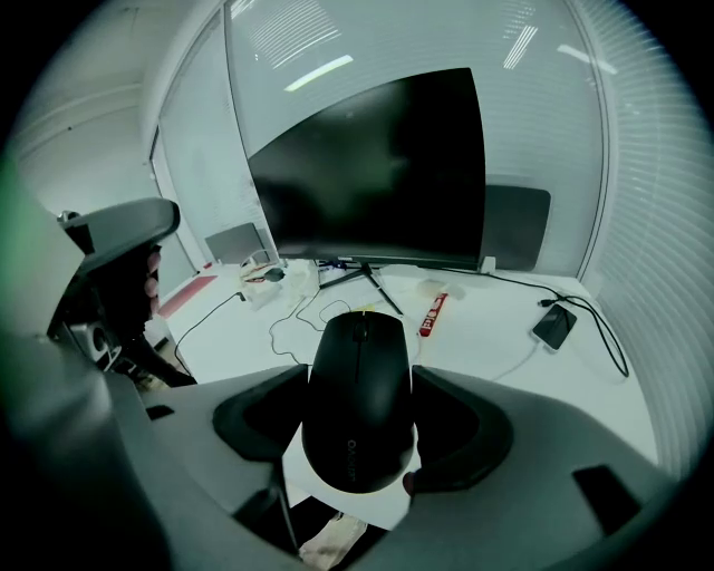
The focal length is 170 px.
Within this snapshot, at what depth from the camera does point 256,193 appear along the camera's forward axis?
0.63 m

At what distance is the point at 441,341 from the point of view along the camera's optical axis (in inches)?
11.65

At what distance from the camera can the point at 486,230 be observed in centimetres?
37.5

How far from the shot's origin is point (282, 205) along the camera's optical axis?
17.52 inches

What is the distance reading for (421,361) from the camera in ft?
0.89

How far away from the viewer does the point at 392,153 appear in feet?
0.83

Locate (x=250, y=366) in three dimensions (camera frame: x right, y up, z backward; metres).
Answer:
(-0.253, -0.191, -0.326)

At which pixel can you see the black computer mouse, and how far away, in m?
(359, 390), 0.091 m

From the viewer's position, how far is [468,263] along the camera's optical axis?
292 millimetres

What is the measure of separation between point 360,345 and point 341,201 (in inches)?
13.20

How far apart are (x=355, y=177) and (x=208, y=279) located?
4.082ft

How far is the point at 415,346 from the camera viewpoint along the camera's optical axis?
0.30 metres

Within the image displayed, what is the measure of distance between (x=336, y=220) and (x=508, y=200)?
0.43 m

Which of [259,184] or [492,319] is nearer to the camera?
[492,319]

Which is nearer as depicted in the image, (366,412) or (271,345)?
(366,412)

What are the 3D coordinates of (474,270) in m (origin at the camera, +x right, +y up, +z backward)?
(0.224, 0.026, -0.290)

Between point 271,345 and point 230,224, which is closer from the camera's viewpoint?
point 271,345

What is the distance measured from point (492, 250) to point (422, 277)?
21.9 cm
